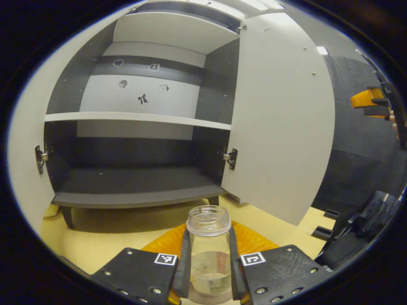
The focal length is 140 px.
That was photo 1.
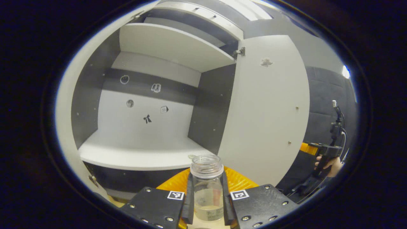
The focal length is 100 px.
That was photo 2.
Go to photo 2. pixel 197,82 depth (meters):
0.569
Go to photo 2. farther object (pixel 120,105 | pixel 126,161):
pixel 120,105
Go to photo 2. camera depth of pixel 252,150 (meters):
0.259
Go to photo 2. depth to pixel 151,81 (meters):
0.419
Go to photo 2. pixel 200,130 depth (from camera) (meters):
0.490
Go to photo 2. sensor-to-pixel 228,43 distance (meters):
0.401
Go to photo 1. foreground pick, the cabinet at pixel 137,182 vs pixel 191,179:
cabinet at pixel 137,182
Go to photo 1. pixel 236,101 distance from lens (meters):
0.352
